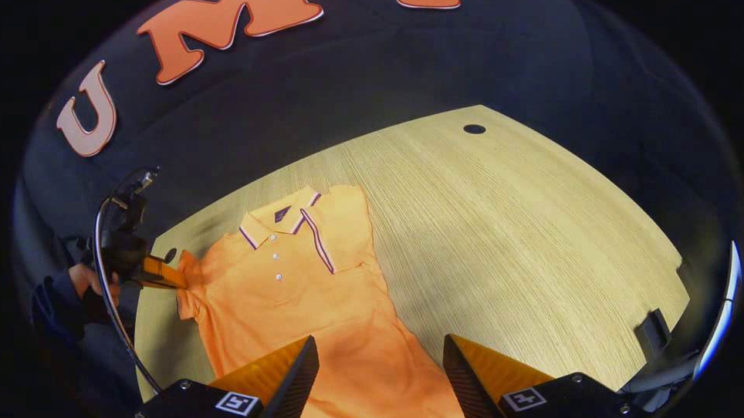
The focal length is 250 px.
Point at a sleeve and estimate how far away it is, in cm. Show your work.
Position in the image: (336, 217)
Edges: (314, 238), (369, 217)
Apparent size = √((369 - 314)² + (238 - 217)²) = 59 px
Real size ≈ 9.2 cm
Depth = focal length · real size / apparent size = 250 · 9.2 / 59 = 39.0 cm
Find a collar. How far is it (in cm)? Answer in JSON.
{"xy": [260, 227], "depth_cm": 42.8}
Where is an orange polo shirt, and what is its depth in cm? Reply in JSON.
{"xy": [288, 281], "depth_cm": 33.4}
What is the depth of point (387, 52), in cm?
37.2
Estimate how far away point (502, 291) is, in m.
0.254
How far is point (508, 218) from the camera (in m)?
0.316
